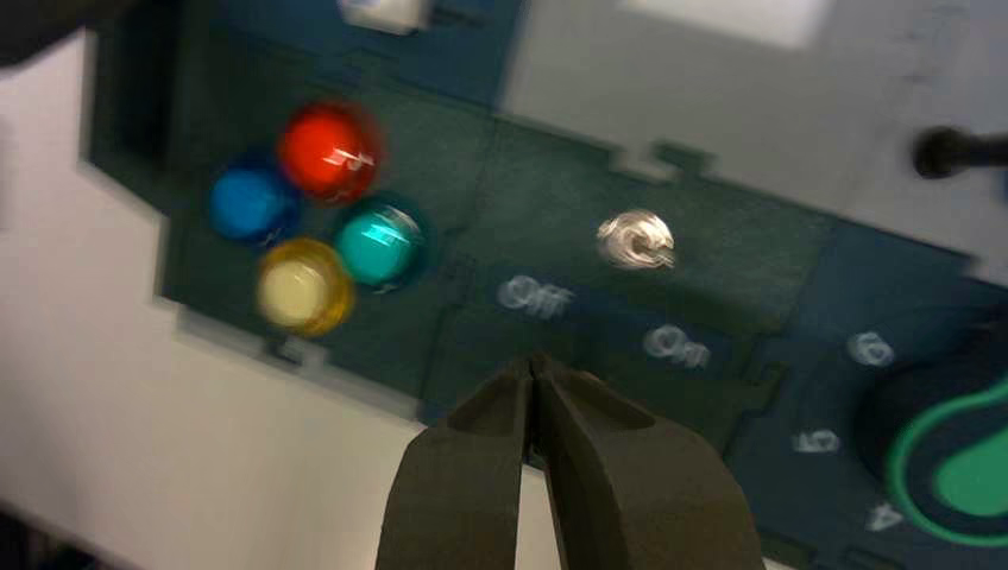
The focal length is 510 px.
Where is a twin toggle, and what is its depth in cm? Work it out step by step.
Position in the image: (636, 236)
Edges: (599, 242), (672, 237)
Size in the image = √((672 − 599)² + (242 − 237)²) = 73 px
Actual size ≈ 2.1 cm
Distance = focal length × actual size / size in the image = 510 × 2.1 / 73 = 14.7 cm
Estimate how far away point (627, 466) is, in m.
0.077
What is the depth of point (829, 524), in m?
0.155
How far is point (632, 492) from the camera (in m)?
0.071
